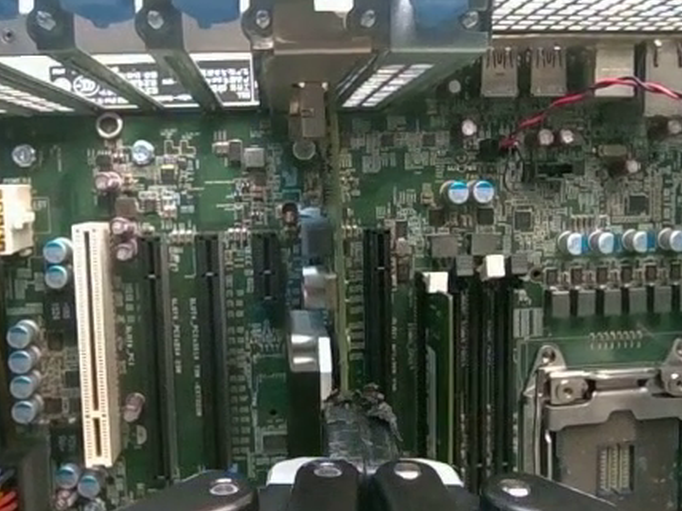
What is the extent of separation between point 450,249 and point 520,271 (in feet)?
0.088

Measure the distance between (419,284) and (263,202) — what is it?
6.5 cm

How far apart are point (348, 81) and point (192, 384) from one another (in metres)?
0.130

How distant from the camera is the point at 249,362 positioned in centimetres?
23.7

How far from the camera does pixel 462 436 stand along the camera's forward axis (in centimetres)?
24.5

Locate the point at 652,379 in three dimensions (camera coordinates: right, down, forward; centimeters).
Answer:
(12.3, 4.9, 25.2)

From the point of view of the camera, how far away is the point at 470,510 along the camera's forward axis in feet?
0.325

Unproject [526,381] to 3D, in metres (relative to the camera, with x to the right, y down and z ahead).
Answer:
(0.072, 0.049, 0.248)

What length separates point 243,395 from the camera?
0.238 metres

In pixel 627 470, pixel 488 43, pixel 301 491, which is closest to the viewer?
pixel 301 491

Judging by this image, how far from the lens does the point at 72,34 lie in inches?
4.57

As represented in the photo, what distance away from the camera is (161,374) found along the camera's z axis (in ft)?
0.761

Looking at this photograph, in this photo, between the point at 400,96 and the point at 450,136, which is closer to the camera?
the point at 400,96

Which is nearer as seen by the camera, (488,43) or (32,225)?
(488,43)

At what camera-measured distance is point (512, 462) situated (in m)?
0.249

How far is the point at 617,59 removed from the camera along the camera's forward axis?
0.210 m

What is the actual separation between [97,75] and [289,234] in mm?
101

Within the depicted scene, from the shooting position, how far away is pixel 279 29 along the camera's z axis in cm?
11.9

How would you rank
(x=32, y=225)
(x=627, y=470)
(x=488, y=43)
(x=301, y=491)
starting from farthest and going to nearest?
1. (x=627, y=470)
2. (x=32, y=225)
3. (x=488, y=43)
4. (x=301, y=491)

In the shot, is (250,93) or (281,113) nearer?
(250,93)

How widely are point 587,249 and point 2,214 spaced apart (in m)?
0.210

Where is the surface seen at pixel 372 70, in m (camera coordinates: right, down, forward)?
(0.007, -0.043, 0.144)

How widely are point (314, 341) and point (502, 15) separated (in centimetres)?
10.7
